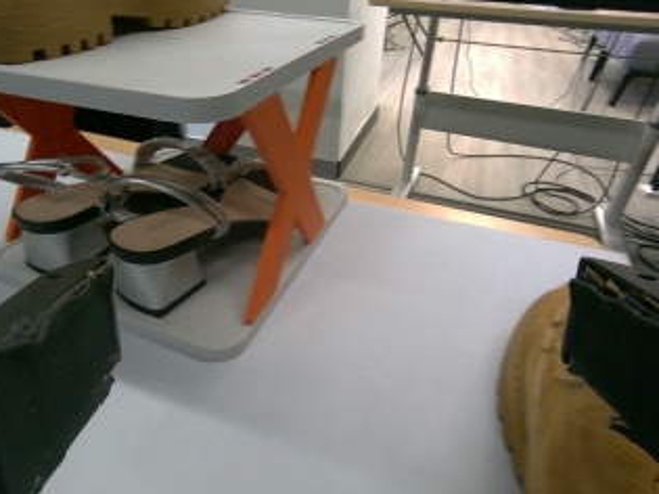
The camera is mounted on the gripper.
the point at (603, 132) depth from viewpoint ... 157 centimeters.
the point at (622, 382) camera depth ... 8 centimeters.
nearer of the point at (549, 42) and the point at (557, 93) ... The point at (557, 93).
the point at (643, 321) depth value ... 7 centimeters.
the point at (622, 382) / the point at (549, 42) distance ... 355 centimeters.
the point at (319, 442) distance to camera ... 26 centimeters.
